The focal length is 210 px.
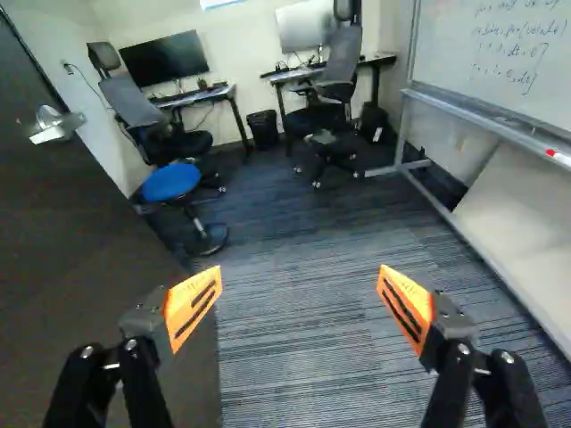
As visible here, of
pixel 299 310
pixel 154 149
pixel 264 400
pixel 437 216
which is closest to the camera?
pixel 264 400

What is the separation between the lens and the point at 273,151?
2.712 meters

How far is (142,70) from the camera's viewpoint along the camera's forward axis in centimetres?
227.7

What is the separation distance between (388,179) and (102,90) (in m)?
2.339

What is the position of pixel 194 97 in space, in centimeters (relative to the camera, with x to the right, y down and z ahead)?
(-101.5, -129.6, 218.8)

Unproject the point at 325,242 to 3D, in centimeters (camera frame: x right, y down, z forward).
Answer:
(21.1, 12.6, 141.6)

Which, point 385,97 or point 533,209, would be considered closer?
point 533,209

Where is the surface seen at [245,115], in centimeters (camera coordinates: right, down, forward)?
(-61.7, -139.9, 276.3)

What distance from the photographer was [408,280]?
0.152m

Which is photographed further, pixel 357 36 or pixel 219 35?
pixel 219 35

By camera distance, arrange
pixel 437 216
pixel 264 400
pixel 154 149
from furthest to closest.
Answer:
1. pixel 154 149
2. pixel 437 216
3. pixel 264 400

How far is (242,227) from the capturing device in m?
1.665

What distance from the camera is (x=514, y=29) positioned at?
0.685m

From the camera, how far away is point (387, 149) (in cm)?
224.0

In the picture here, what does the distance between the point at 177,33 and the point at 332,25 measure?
155.0 cm

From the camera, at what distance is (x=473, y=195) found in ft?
3.907

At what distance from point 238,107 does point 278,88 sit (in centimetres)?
59.8

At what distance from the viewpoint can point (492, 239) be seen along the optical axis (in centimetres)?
107.3

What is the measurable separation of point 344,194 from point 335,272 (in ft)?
2.523

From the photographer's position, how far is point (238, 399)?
855 mm

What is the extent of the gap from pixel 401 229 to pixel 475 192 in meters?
0.430

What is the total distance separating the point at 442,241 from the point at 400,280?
1.381 metres

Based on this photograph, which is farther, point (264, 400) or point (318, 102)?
point (318, 102)
